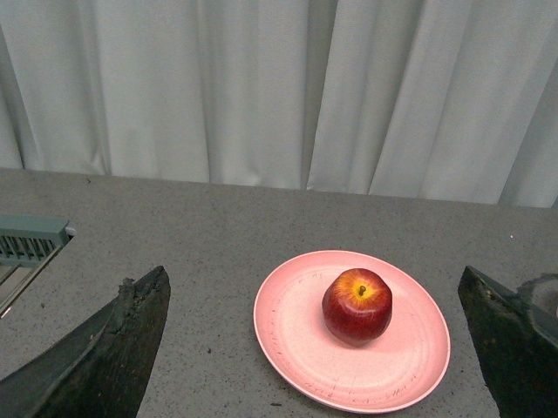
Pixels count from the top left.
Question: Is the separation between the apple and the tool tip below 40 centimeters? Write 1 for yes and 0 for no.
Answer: 1

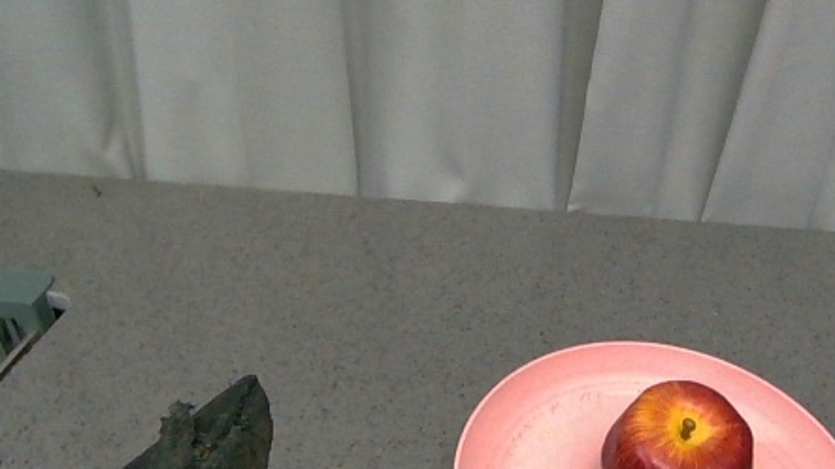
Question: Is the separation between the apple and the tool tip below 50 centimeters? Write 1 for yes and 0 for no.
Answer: 1

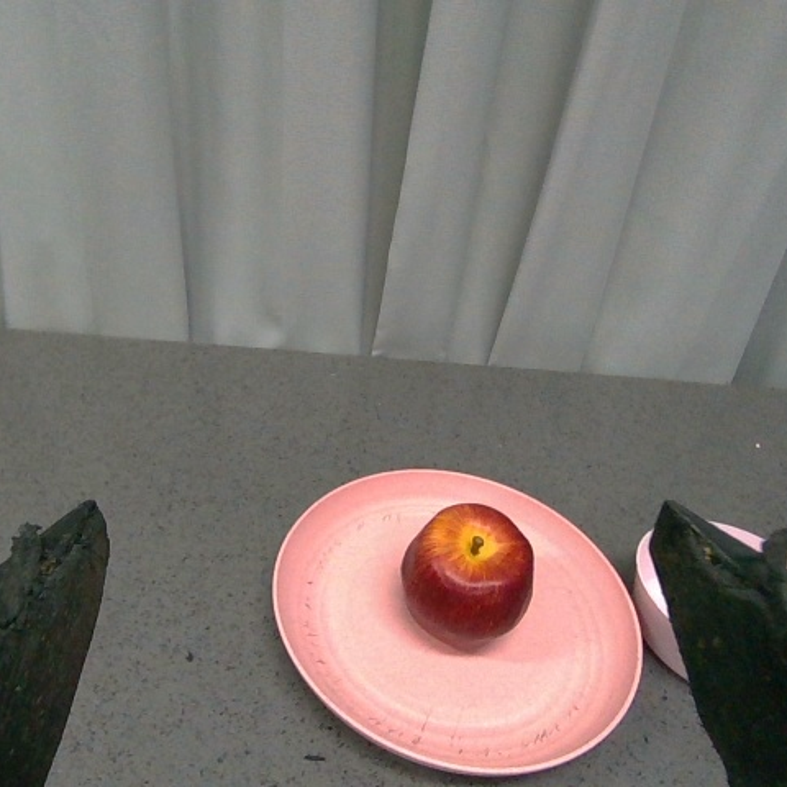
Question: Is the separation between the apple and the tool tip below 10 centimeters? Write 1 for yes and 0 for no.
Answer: 0

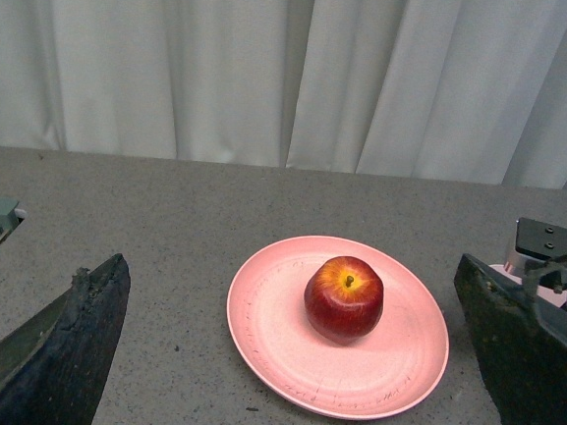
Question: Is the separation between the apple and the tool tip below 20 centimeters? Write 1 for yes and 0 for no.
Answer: 0

